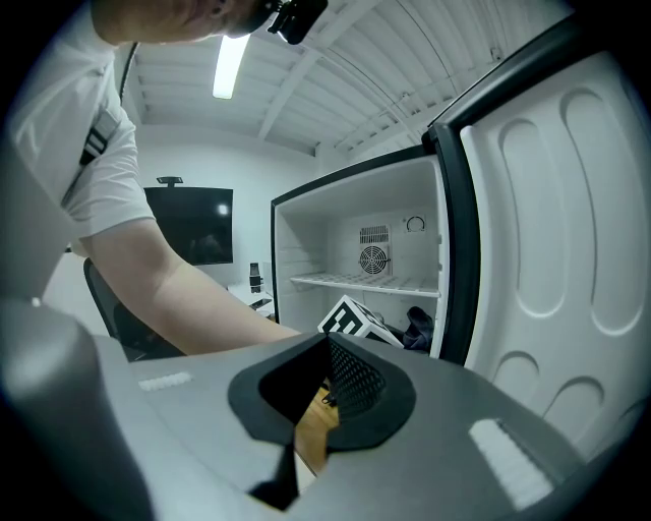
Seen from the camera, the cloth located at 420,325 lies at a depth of 0.240 metres.
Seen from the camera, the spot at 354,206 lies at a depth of 0.380 metres.
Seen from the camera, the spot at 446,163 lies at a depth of 0.117 metres.
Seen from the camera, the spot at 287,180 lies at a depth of 2.019 metres.
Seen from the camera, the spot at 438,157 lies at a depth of 0.131 metres.
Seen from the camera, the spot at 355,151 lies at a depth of 2.388 metres.
